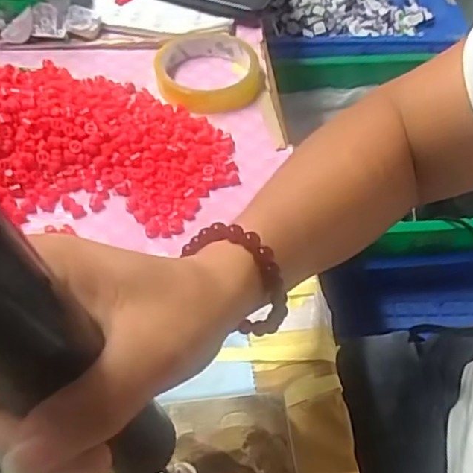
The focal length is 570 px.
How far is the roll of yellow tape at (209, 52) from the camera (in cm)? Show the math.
Endpoints: (154, 72), (264, 72)
Physical size ~ 9.6 cm
Apparent size = 264 - 154 = 110 px
Distance from the camera = focal length * physical size / apparent size = 570 * 9.6 / 110 = 49.7 cm
